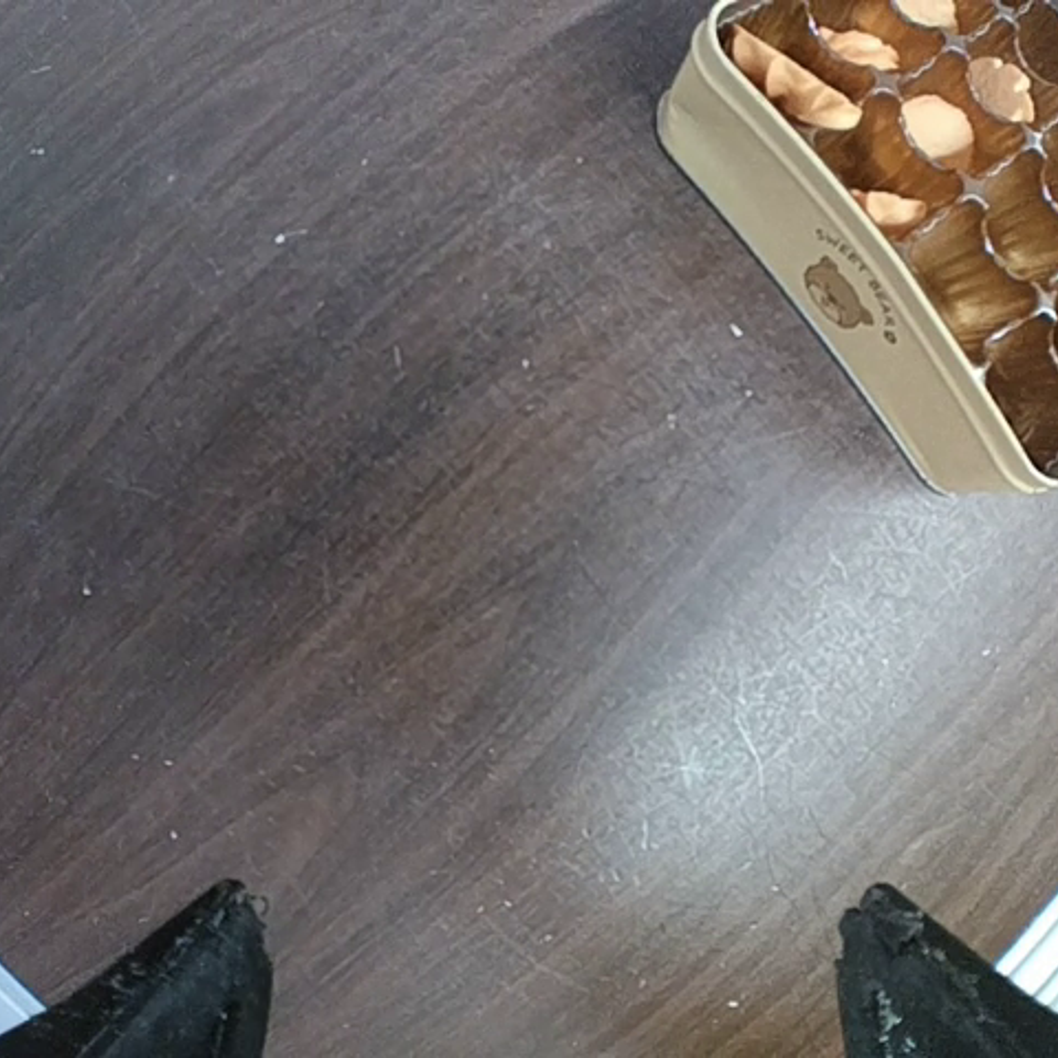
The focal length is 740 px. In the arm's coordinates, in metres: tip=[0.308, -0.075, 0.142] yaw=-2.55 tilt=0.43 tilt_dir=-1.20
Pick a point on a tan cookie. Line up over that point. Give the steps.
Tan cookie: at (858, 45)
Going straight down, the gripper lands at: (509, 719)
Gap right in the picture ≈ 0.111 m
Gap up in the picture ≈ 0.222 m
Picture right, in the arm's axes = (cos(yaw), sin(yaw)) = (cos(-2.55), sin(-2.55)) = (-0.830, -0.558)
Picture up, in the arm's axes = (-sin(yaw), cos(yaw)) = (0.558, -0.830)
Move = gap right · picture right + gap up · picture up = 0.111 · (-0.830, -0.558) + 0.222 · (0.558, -0.830) = (0.032, -0.246) m
New position = tip + move = (0.308, -0.075) + (0.032, -0.246) = (0.340, -0.321) m
Length of the move = √(0.032² + (-0.246)²) = 0.248 m
Lined up to begin with (within 0.02 m)? 0.248 ≥ 0.02, so no
